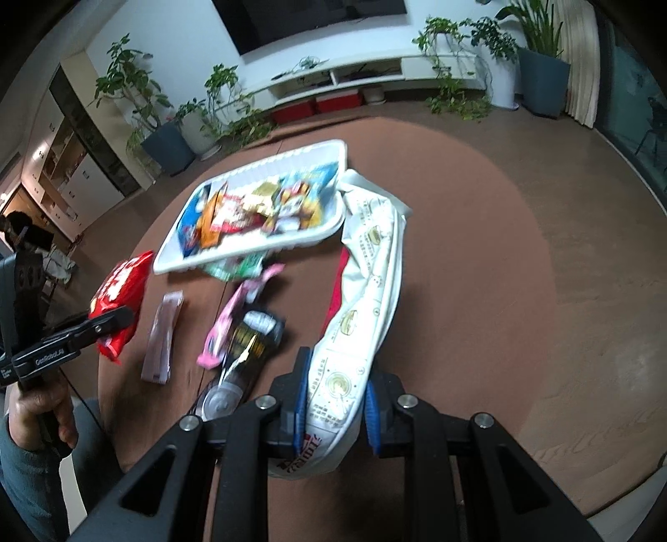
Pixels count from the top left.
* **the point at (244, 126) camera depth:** 1.849m
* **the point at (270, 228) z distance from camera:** 0.268m
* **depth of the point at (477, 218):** 0.226m
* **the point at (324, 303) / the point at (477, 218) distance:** 0.177m
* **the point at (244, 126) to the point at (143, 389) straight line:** 2.328m
